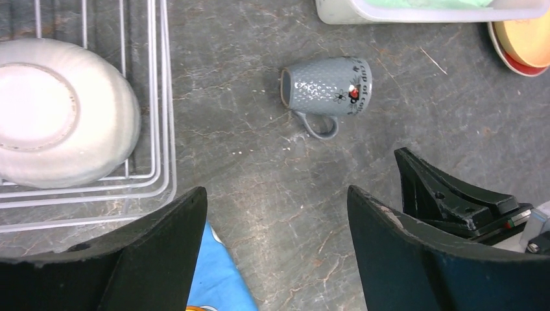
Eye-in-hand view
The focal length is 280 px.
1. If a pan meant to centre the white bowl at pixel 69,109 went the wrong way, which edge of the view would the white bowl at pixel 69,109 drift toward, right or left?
Left
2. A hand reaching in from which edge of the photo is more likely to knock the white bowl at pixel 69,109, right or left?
Left
